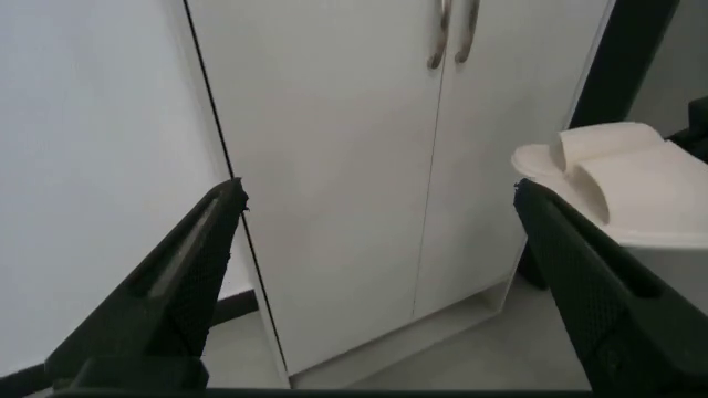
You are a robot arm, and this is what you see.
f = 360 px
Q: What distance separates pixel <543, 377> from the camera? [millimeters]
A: 689
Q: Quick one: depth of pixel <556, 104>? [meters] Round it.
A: 0.49
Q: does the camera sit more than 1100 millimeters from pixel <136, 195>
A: No
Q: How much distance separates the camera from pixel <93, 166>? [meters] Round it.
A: 0.49
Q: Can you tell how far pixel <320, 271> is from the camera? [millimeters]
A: 442
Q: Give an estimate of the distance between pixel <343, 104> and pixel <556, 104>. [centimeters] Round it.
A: 33
